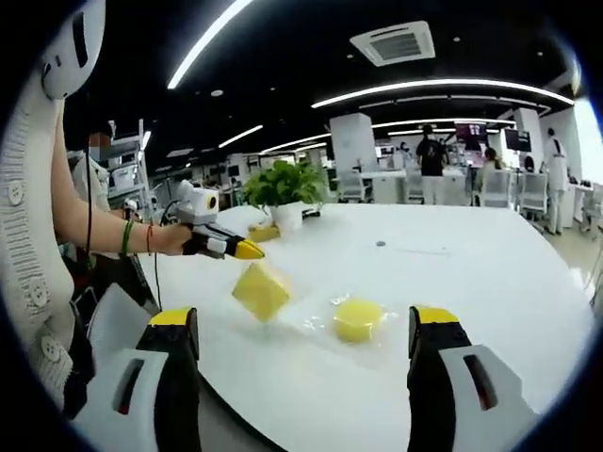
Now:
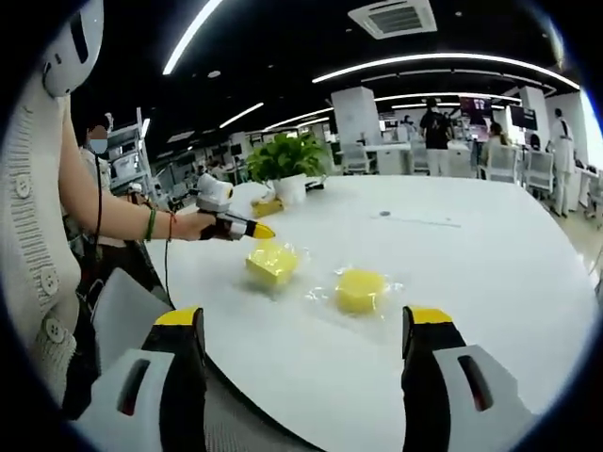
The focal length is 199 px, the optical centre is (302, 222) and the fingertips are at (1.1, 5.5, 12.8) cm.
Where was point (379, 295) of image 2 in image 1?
[375, 324]
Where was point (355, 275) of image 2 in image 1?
[352, 305]
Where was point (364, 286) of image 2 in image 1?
[361, 316]
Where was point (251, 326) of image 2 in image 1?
[245, 353]
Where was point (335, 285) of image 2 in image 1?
[333, 315]
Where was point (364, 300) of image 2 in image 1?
[361, 330]
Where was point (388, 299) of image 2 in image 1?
[385, 329]
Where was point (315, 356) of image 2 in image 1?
[312, 383]
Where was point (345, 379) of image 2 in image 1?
[343, 404]
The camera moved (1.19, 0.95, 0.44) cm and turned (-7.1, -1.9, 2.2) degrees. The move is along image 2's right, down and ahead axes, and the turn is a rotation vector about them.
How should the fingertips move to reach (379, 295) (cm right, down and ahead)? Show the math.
In image 1: (375, 324)
Lens distortion: too large to triangulate
Depth by eye ≈ 27.0 cm
Right of the camera ≈ 11.5 cm
Down from the camera ≈ 10.9 cm
Offset = (right, down, depth) - fingertips = (11.5, 10.9, 27.0) - (1.1, 5.5, 12.8) = (10.4, 5.4, 14.2) cm
Would the fingertips close on that exact spot? no
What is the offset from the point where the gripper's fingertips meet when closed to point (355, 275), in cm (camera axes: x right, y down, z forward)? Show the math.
In image 1: (352, 305)
Lens distortion: small
Corrected for the turn = (352, 305) rotated by (7.1, 1.9, -2.2) degrees = (359, 276)
Disparity in x = 359 - 355 = 4 px, too small to triangulate
Depth by eye ≈ 31.2 cm
Right of the camera ≈ 8.7 cm
Down from the camera ≈ 8.7 cm
Offset = (right, down, depth) - fingertips = (8.7, 8.7, 31.2) - (1.1, 5.5, 12.8) = (7.6, 3.2, 18.4) cm
Would the fingertips close on that exact spot? no
